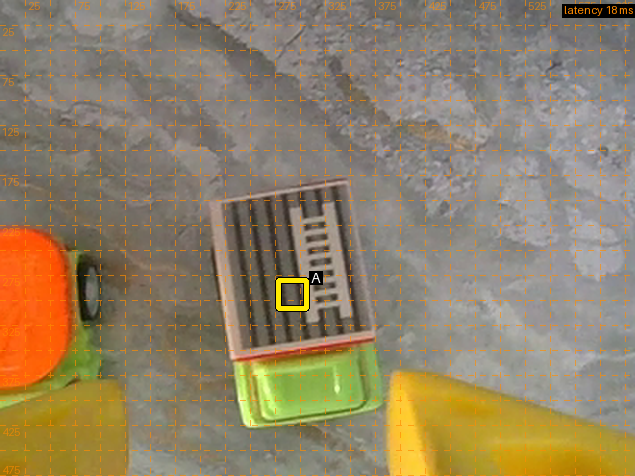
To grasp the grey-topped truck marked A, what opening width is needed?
2.6 cm.
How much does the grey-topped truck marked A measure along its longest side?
4.4 cm.
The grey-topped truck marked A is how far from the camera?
12.3 cm.
